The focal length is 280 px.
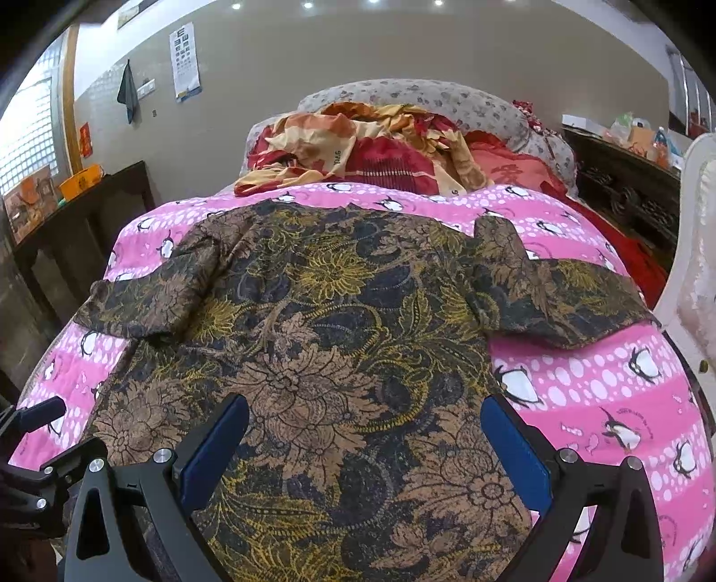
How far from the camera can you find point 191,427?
19.4 cm

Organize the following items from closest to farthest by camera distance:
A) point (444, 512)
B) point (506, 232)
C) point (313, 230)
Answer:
point (444, 512)
point (506, 232)
point (313, 230)

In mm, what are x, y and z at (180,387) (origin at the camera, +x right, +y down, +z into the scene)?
(-178, 71, 224)

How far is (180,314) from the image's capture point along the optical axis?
0.27 metres

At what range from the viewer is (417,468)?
169mm

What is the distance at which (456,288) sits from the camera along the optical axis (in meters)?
0.29

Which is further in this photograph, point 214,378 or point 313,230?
point 313,230

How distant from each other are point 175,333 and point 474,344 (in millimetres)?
313

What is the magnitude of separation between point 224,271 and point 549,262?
43.4cm

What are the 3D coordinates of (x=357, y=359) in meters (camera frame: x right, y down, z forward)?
(-0.002, 0.039, 0.245)

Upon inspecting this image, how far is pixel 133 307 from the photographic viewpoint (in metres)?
0.31

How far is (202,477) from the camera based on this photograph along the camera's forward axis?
0.06m

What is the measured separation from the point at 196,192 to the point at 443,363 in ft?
5.50

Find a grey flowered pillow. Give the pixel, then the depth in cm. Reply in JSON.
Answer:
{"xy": [426, 97], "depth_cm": 72.4}

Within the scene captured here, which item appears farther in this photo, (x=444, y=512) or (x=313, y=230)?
(x=313, y=230)

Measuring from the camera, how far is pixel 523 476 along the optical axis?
2.58 inches

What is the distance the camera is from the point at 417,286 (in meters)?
0.29

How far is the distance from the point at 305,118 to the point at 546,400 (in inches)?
33.70
